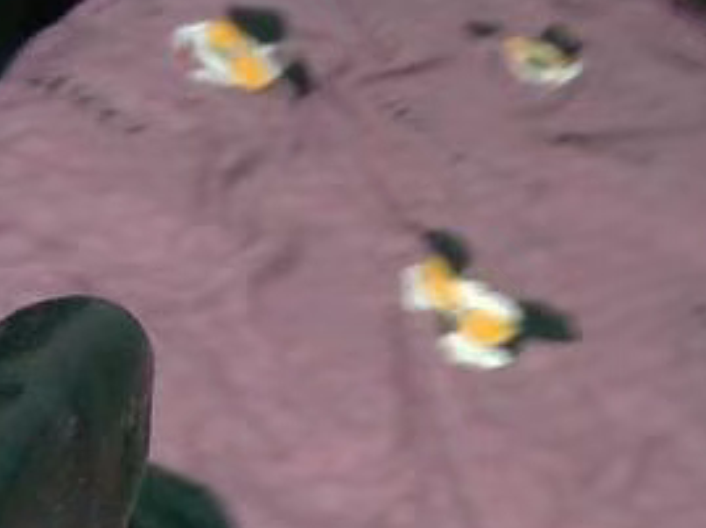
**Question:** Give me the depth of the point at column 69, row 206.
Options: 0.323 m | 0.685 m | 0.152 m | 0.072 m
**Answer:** 0.685 m

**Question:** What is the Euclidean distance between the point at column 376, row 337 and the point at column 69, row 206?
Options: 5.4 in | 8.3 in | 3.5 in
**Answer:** 8.3 in

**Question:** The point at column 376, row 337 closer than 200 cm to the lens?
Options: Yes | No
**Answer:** Yes

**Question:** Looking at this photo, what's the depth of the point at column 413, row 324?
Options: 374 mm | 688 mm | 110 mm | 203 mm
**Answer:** 688 mm

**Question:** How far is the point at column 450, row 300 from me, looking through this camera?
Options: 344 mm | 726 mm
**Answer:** 726 mm

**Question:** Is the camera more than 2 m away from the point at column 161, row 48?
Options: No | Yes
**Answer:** No

